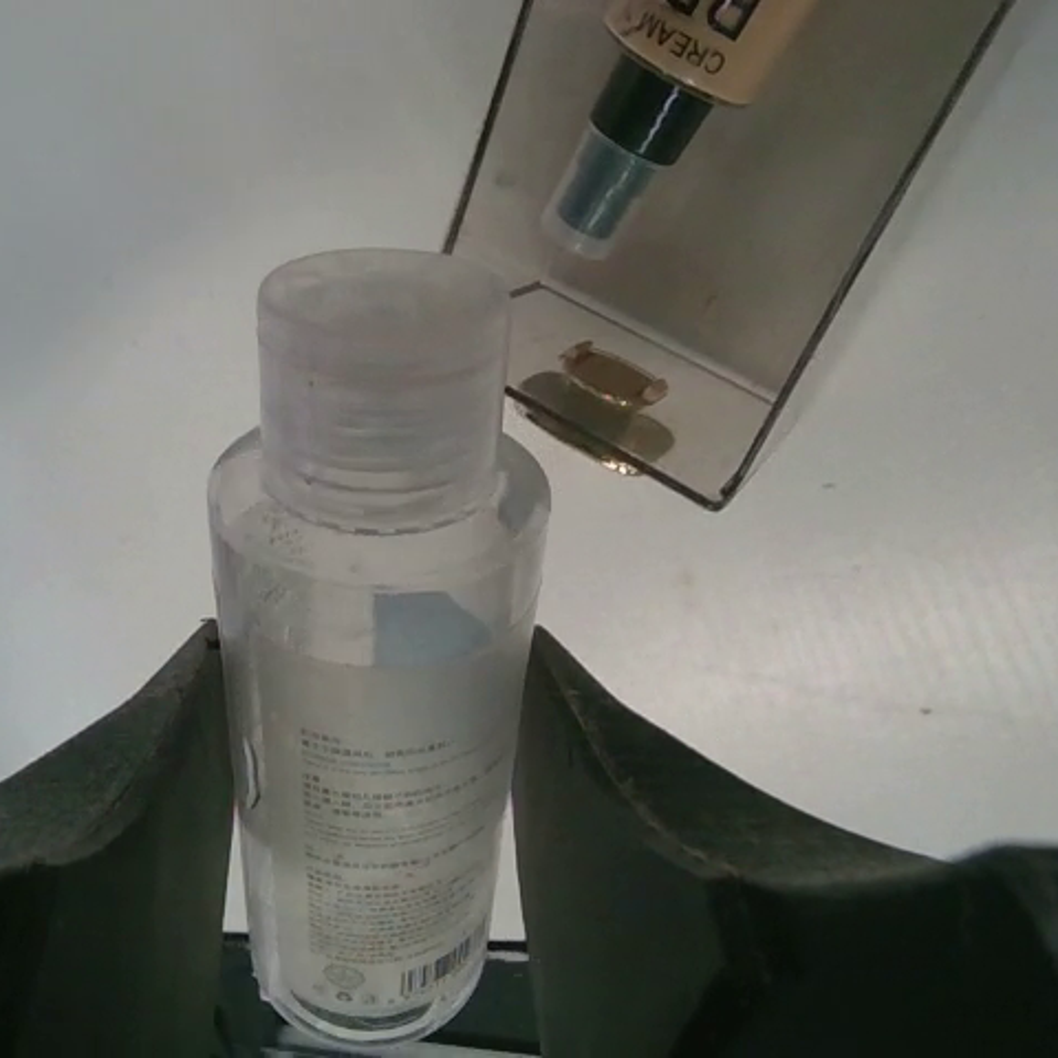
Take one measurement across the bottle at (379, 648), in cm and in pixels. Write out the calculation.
True size ≈ 3.8 cm
Edge pixels: (223, 648), (527, 648)
Size in pixels = 527 - 223 = 304 px
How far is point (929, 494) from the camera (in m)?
0.23
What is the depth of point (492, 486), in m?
0.11
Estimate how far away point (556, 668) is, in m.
0.12
